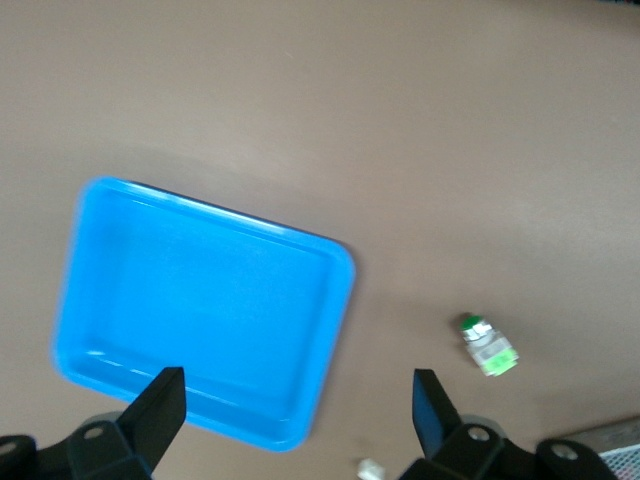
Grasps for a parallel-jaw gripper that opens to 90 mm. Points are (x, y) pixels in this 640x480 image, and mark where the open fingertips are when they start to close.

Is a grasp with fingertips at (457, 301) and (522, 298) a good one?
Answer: No

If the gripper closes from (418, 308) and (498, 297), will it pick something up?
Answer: No

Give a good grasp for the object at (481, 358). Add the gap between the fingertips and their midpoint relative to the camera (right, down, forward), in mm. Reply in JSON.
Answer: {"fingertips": [[460, 354], [508, 327]], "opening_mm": 61, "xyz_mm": [184, 111, 441]}

